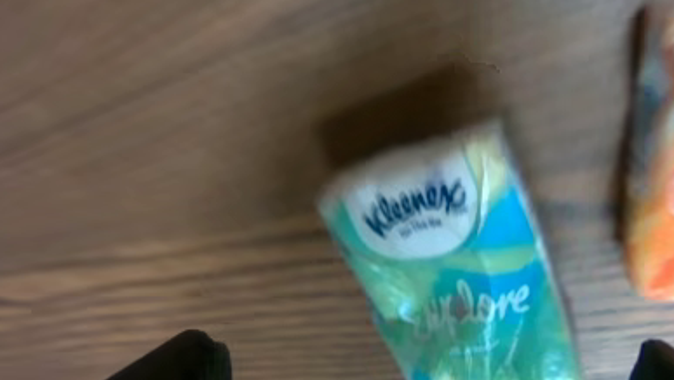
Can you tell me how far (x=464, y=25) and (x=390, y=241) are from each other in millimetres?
62

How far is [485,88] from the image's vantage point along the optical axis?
0.507ft

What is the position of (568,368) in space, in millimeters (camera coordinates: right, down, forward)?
(61, 47, 144)

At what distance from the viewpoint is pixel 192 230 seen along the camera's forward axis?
196 millimetres

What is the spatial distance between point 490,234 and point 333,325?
0.077 meters

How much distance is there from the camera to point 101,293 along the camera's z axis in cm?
21.5

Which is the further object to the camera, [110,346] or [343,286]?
[110,346]

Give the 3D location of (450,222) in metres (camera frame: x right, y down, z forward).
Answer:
(0.029, 0.008, 0.140)

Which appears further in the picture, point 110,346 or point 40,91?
point 110,346

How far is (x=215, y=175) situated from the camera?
0.612 feet

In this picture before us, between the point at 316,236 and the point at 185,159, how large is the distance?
4.8cm

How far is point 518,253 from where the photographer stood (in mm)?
138

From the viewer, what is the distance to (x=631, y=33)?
5.47 inches

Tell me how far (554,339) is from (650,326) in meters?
0.048

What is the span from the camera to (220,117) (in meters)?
0.179

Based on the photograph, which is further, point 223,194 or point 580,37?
point 223,194

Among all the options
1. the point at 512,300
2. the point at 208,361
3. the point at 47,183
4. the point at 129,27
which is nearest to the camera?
the point at 208,361

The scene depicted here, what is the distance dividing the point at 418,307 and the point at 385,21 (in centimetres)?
7.9

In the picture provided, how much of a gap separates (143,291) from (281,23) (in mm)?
108

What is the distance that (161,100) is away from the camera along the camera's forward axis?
0.182 m

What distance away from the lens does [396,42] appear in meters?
0.157

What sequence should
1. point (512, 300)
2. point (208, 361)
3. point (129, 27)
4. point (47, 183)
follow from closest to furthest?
point (208, 361)
point (512, 300)
point (129, 27)
point (47, 183)

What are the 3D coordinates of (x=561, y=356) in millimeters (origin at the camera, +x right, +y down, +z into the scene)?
(59, 44, 144)
